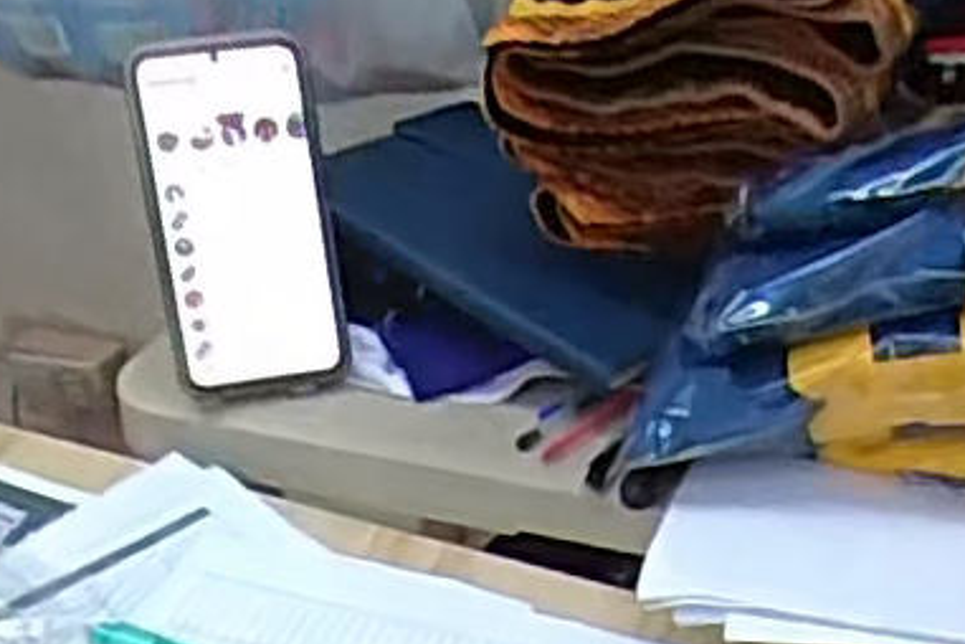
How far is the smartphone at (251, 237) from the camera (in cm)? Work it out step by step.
Edge pixels: (210, 36), (271, 393)
True size across the view ≈ 17.0 cm
Apparent size = √((271 − 210)² + (393 − 36)²) = 362 px
Focal length ≈ 1540 px
Depth = focal length × true size / apparent size = 1540 × 17.0 / 362 = 72.3 cm
